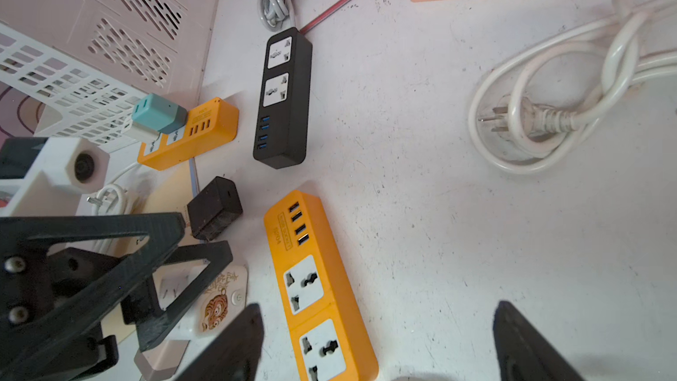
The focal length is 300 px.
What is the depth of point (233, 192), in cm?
35.5
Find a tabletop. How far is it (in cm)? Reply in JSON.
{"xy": [428, 159], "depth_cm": 27.3}
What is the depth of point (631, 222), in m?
0.197
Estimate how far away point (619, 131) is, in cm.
21.7
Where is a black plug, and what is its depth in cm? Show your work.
Pixel: (215, 207)
Endpoints: (198, 192), (228, 225)
Apparent size = sqrt((228 - 198)**2 + (225 - 192)**2) = 45 px
Physical size ~ 5.2 cm
Distance from the camera = focal length * physical size / apparent size = 300 * 5.2 / 45 = 34.7 cm
